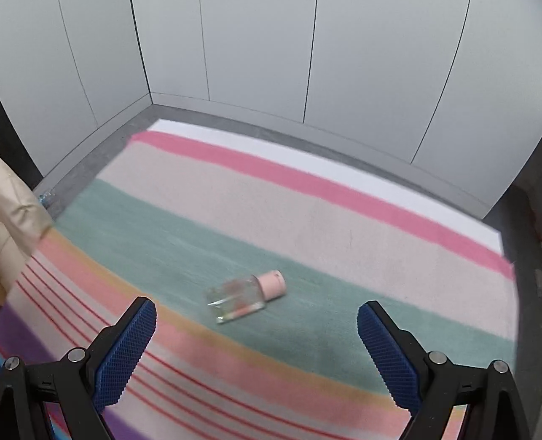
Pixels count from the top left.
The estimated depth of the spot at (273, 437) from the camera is 13.9 centimeters.
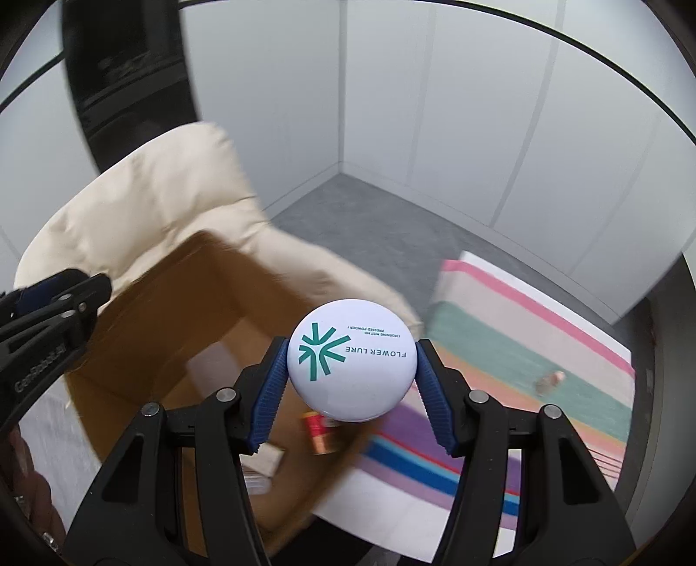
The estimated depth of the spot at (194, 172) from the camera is 38.3 centimeters.
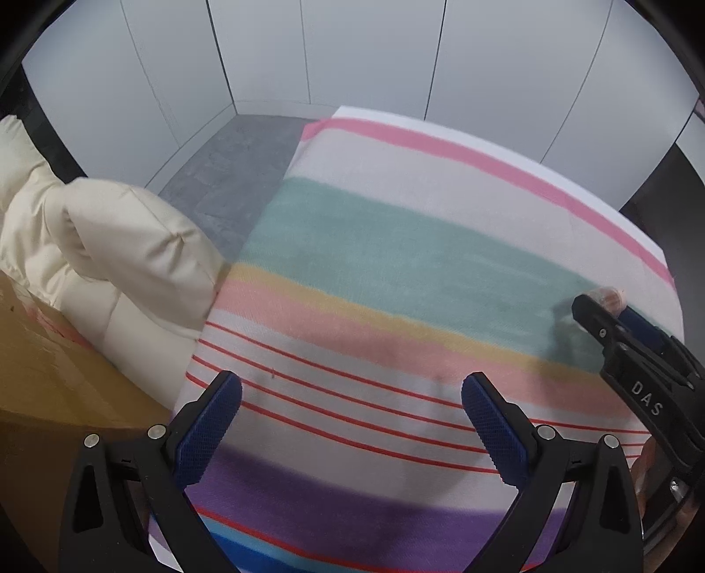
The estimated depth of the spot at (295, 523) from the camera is 11.3 centimeters.
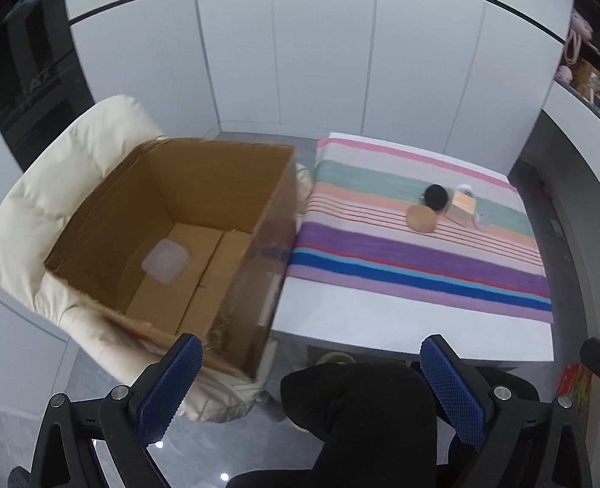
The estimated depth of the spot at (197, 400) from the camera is 26.0 centimeters.
